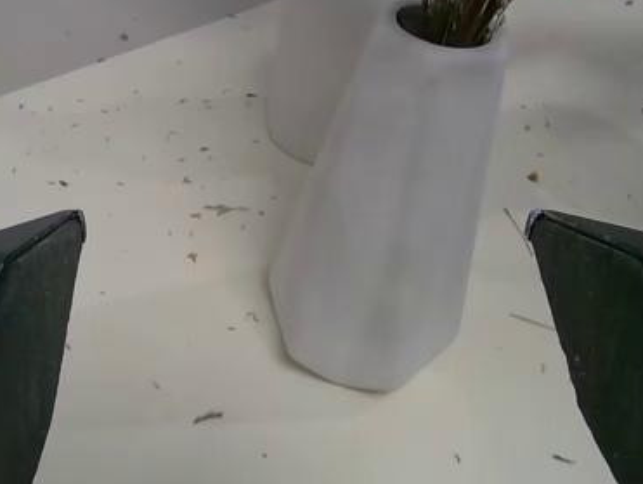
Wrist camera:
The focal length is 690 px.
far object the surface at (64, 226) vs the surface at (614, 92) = The surface at (614, 92)
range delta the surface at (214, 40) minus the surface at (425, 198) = 8.9 inches
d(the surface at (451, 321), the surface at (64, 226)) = 8.5 inches
